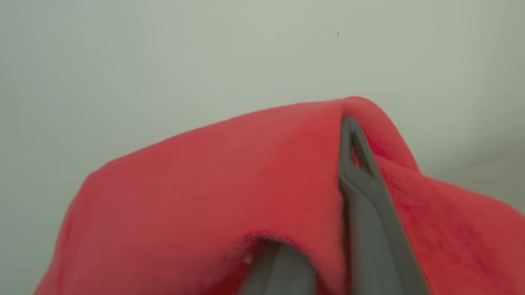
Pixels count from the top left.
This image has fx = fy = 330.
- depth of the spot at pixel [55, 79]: 45 centimetres.
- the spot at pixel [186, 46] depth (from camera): 45 centimetres.
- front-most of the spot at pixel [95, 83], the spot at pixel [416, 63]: The spot at pixel [95, 83].
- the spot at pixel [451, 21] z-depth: 53 centimetres.
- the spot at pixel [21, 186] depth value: 47 centimetres.
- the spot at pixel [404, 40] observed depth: 53 centimetres.
